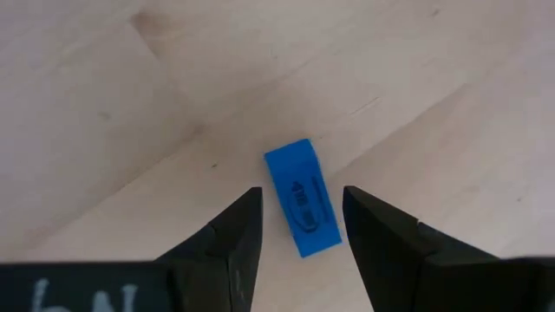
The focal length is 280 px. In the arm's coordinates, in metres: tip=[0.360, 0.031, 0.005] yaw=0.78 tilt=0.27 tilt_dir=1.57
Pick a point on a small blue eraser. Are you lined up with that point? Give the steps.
Small blue eraser: pixel (291, 160)
Where the gripper would land: (300, 198)
Error right in the picture ≈ -0.003 m
Error up in the picture ≈ 0.014 m
Picture right, in the arm's axes = (cos(yaw), sin(yaw)) = (cos(0.78), sin(0.78)) = (0.711, 0.703)
Picture up, in the arm's axes = (-sin(yaw), cos(yaw)) = (-0.703, 0.711)
Move = error right × picture right + error up × picture up = -0.003 × (0.711, 0.703) + 0.014 × (-0.703, 0.711) = (-0.012, 0.008) m
Goal = tip + move = (0.360, 0.031) + (-0.012, 0.008) = (0.348, 0.039) m
Distance to move = √((-0.012)² + 0.008²) = 0.014 m
Lined up (within 0.02 m)? 0.014 < 0.02, so yes
